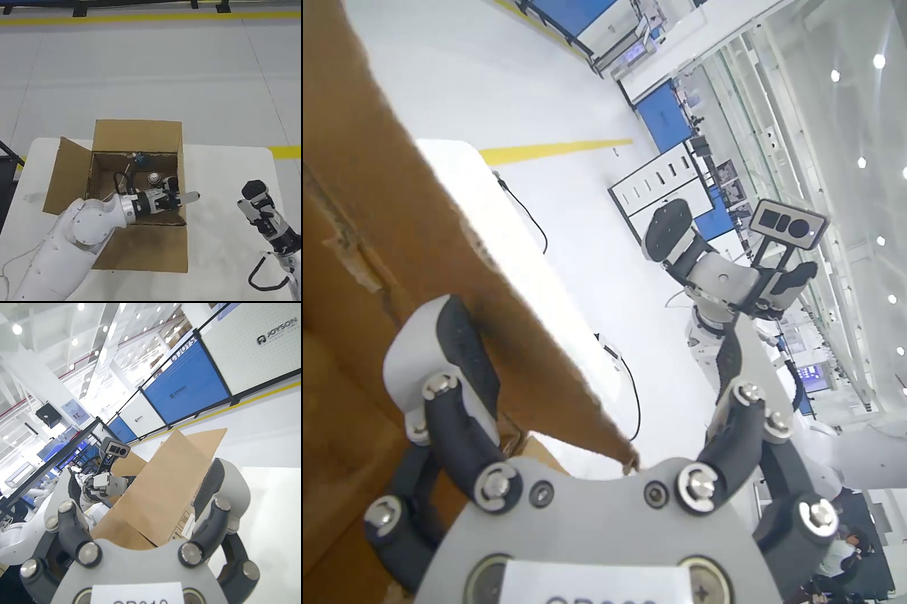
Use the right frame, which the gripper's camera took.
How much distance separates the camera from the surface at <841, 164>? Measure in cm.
498.9 cm
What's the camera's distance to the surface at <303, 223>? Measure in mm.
152 mm
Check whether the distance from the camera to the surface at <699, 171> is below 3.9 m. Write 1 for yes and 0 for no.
1
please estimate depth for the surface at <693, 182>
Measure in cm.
264.6 cm
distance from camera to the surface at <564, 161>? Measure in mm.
2328 mm
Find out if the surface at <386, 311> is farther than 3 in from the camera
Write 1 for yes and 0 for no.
1
